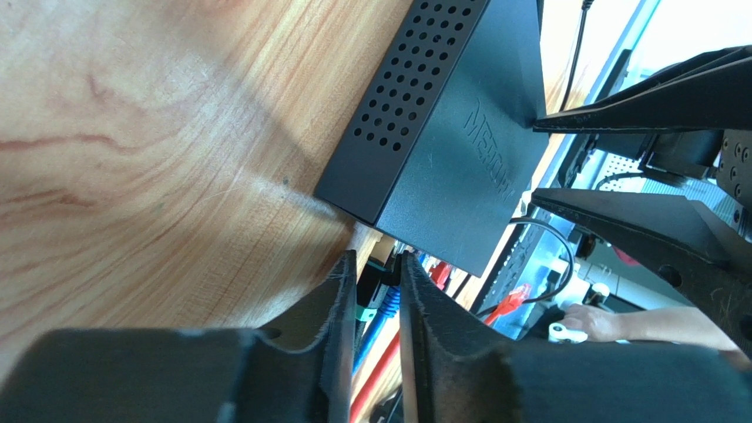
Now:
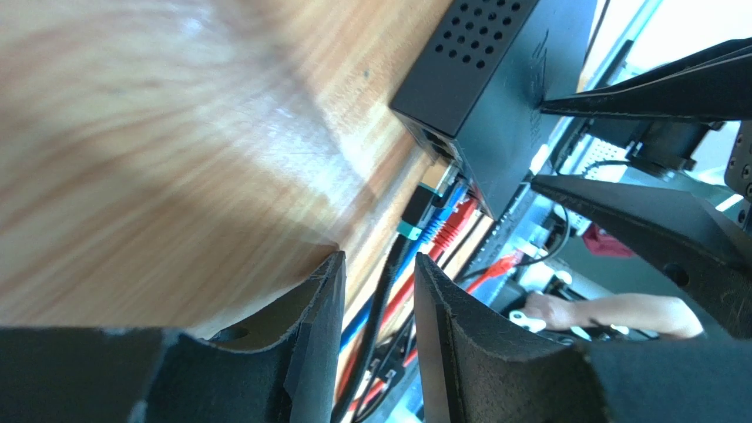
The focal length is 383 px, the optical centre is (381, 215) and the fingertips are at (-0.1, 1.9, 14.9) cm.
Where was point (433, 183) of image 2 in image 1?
[381, 259]
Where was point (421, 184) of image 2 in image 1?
[369, 262]
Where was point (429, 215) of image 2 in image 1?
[382, 295]
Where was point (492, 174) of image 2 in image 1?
[451, 237]
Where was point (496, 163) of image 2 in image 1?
[451, 225]
